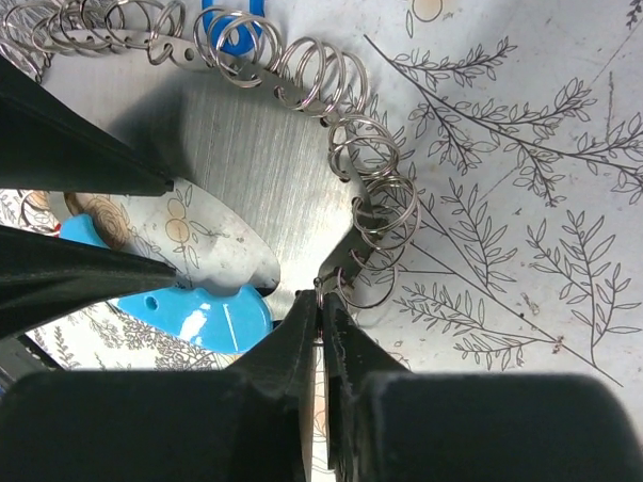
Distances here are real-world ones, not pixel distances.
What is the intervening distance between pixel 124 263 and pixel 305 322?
2.60 inches

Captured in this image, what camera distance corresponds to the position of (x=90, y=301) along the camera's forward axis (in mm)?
147

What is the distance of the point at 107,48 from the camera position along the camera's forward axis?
0.544ft

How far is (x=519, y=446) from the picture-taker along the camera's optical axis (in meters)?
0.030

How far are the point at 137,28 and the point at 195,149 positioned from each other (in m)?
0.050

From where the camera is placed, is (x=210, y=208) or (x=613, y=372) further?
(x=210, y=208)

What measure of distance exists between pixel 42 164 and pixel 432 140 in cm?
13.3

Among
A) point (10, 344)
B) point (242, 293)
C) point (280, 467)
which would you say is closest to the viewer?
point (280, 467)

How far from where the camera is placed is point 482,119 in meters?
0.125

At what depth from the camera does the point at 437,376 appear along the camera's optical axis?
0.111 feet

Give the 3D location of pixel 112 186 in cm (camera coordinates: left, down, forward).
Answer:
(8.1, -2.1, 16.2)

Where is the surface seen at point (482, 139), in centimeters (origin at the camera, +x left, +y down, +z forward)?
(-4.9, -3.1, 12.6)

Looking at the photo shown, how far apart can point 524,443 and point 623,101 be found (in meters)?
0.116

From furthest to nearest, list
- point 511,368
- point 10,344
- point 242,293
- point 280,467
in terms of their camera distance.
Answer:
point 10,344, point 242,293, point 511,368, point 280,467

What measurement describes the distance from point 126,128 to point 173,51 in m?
0.040

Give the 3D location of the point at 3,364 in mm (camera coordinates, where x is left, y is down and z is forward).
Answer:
(213, 83, 275)

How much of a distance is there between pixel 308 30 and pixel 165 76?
6.1 centimetres

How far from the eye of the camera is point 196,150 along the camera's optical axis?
165mm

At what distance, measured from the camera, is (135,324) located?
0.213 metres

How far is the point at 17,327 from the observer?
0.449 ft

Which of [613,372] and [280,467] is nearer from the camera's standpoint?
[280,467]

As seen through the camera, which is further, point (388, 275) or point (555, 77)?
point (388, 275)

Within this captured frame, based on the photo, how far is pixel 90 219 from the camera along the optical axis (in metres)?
0.196
